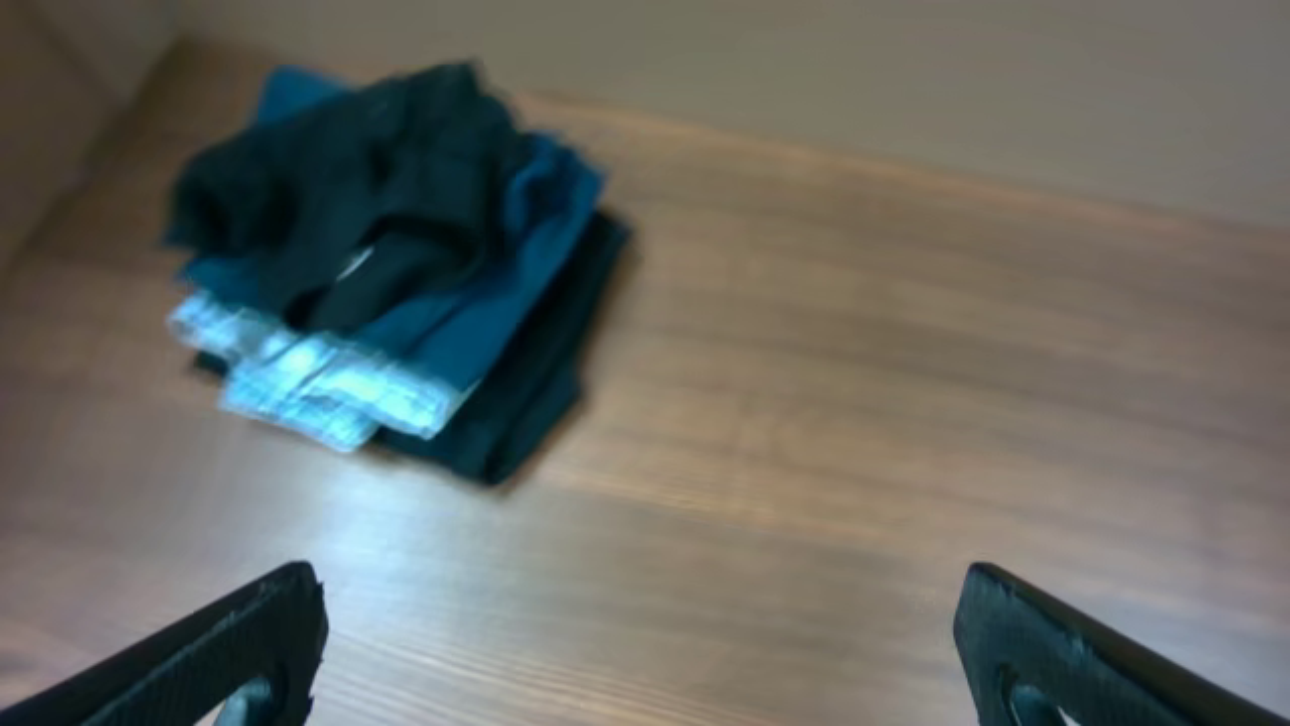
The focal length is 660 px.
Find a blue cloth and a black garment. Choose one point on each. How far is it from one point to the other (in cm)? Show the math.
Blue cloth: pixel (446, 331), depth ≈ 43.9 cm
Black garment: pixel (377, 172), depth ≈ 43.7 cm
Difference in the image plane ≈ 11.6 cm
Depth difference = 43.9 - 43.7 = 0.2 cm
Total distance = √(difference in the image plane² + depth difference²) = √(11.6² + 0.2²) = 11.6 cm
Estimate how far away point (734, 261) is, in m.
0.588
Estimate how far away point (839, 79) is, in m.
0.572
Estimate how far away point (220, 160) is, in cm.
45.3
